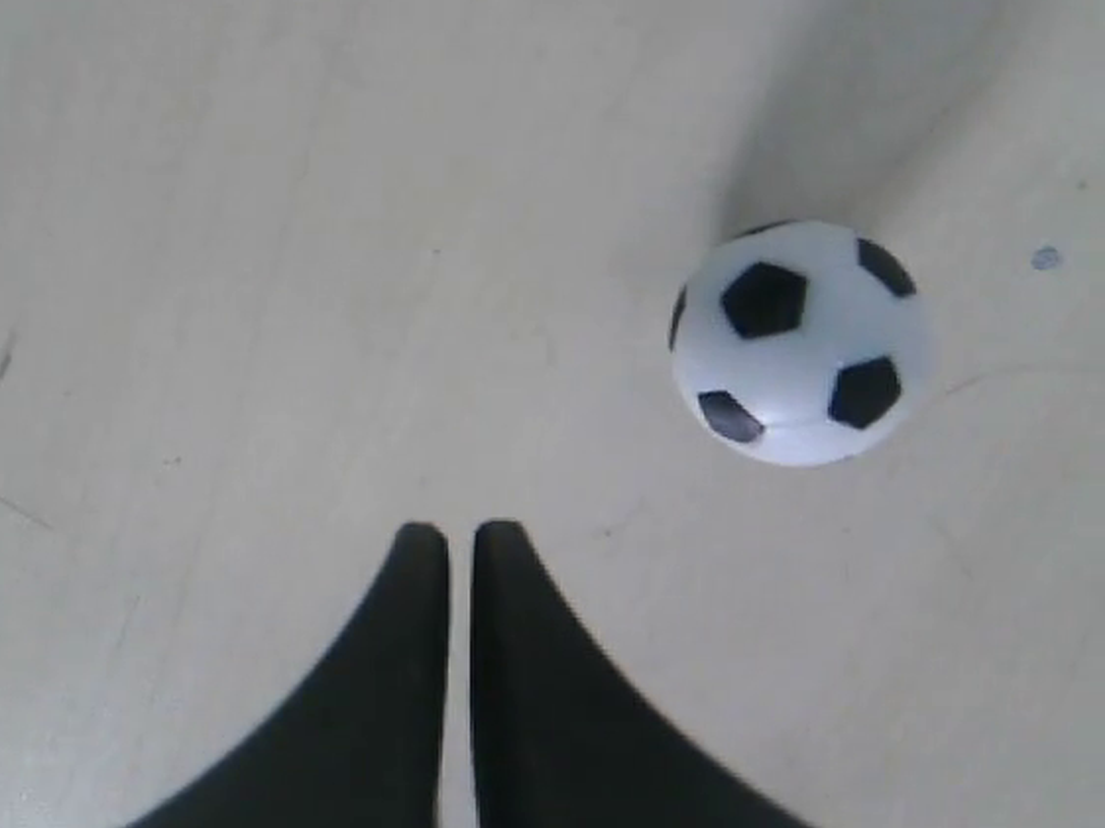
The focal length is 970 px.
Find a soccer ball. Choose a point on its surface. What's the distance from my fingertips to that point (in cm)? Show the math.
Where the fingertips would meet: pixel (468, 593), depth ≈ 12.0 cm
Soccer ball: pixel (801, 327), depth ≈ 12.8 cm
Ahead = object depth − fingertip depth = 12.8 − 12.0 = 0.8 cm
Right of the fingertips ≈ 4.4 cm
Down from the fingertips ≈ -3.3 cm
Total distance = √(ahead² + right² + down²) = √(0.8² + 4.4² + (-3.3)²) = 5.6 cm
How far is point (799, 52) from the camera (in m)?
0.145
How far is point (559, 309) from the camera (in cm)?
15.5
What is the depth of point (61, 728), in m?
0.171
